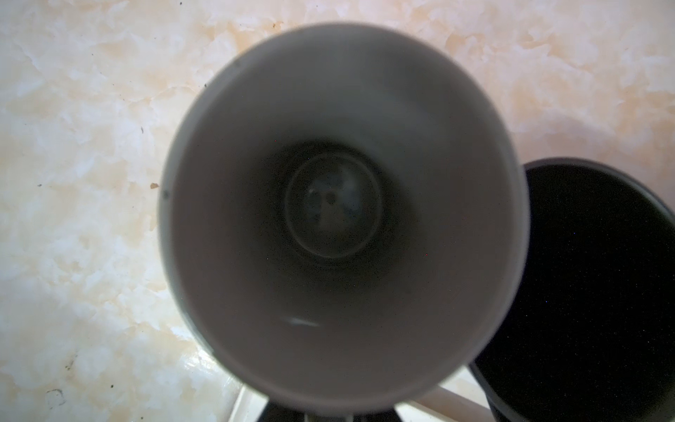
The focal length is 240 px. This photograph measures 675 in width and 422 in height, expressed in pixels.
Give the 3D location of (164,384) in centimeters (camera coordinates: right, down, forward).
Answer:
(-11.9, 12.6, 17.3)

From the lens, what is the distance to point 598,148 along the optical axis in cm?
18.9

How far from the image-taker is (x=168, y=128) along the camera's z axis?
193 mm

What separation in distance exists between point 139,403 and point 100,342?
0.051 metres

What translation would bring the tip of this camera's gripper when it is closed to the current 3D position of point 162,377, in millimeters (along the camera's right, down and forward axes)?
(-120, 72, 79)

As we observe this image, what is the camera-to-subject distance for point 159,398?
0.172 m

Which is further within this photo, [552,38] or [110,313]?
[552,38]

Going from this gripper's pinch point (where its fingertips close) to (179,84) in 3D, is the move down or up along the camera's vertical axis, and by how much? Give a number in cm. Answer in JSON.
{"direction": "up", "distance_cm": 14.0}

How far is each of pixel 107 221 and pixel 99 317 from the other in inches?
2.65

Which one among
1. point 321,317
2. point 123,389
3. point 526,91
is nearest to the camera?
point 321,317

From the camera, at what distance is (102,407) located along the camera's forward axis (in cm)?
17.2

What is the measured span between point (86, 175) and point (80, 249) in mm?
55

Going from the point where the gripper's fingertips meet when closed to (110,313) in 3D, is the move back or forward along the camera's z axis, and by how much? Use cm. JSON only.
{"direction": "forward", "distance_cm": 8.4}

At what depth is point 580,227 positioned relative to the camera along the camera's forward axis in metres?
0.107

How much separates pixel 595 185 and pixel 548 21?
0.198 m

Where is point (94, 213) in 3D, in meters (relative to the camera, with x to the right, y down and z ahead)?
(-0.184, 0.010, 0.186)

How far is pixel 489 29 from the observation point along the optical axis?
0.656 ft

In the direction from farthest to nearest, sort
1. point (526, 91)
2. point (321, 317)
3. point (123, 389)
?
point (526, 91), point (123, 389), point (321, 317)

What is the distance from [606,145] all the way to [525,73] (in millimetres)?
83

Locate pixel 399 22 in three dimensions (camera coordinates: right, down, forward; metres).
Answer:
(0.062, -0.142, 0.201)

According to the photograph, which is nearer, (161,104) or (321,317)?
(321,317)

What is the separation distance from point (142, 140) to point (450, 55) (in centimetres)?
26.3

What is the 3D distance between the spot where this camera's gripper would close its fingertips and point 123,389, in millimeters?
186

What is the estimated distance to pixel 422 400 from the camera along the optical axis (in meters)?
0.167

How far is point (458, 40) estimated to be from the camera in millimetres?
199

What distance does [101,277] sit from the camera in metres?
0.181
